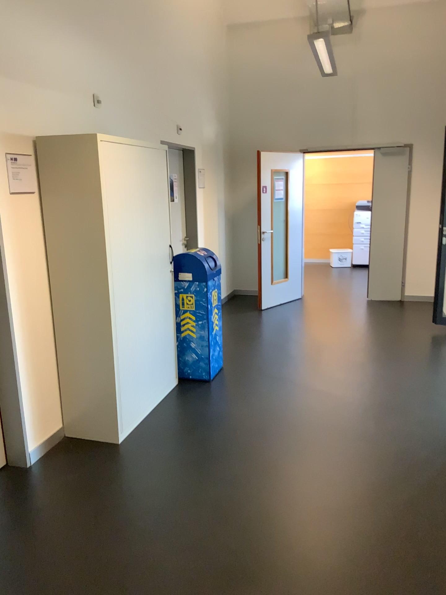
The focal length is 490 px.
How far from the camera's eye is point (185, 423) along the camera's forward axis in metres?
3.41

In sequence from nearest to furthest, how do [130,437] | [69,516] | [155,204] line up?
[69,516], [130,437], [155,204]

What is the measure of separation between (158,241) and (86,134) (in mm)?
1026

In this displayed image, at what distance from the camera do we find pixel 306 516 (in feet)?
7.91

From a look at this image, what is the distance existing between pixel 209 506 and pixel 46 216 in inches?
73.8

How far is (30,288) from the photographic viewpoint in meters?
2.87

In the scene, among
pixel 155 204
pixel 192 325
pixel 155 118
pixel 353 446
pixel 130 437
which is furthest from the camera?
pixel 155 118

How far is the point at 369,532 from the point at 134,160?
2.50 meters

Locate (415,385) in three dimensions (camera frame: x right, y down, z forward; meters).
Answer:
(1.52, 0.74, 3.88)

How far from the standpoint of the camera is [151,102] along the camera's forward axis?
4.53 m

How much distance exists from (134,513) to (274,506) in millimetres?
697

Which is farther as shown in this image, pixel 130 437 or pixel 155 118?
pixel 155 118

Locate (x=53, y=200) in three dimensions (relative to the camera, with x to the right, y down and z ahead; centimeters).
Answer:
(-100, -54, 292)

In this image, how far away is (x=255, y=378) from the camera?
416 cm

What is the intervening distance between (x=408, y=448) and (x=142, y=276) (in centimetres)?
202

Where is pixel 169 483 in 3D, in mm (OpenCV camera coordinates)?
(-287, 1053, 2705)

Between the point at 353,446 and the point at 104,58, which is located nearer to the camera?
the point at 353,446

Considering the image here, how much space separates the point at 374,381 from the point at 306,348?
0.98 meters

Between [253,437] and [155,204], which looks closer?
[253,437]

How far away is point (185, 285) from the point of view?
395 centimetres

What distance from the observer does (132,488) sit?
2670mm

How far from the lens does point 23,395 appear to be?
9.37 feet

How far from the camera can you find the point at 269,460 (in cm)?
290
